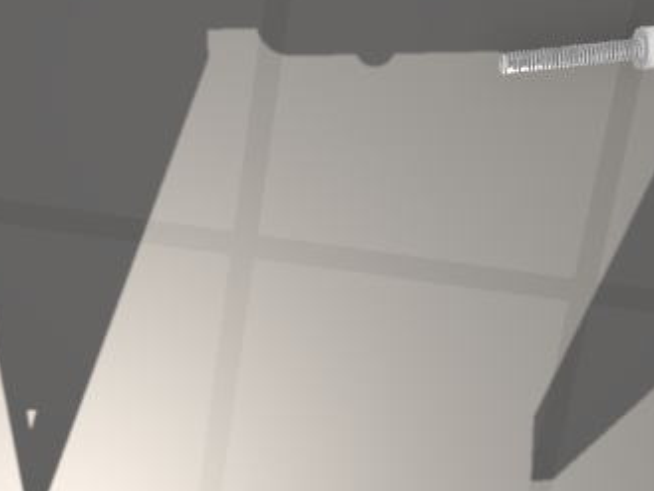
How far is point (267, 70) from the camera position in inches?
4.74

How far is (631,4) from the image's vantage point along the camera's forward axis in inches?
4.84

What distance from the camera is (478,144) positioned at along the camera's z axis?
0.125 meters

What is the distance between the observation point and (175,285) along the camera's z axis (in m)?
0.125

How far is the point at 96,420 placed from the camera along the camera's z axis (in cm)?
12.7

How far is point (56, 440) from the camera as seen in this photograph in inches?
5.01

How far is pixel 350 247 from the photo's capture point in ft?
0.413

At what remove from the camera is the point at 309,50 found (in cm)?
12.0
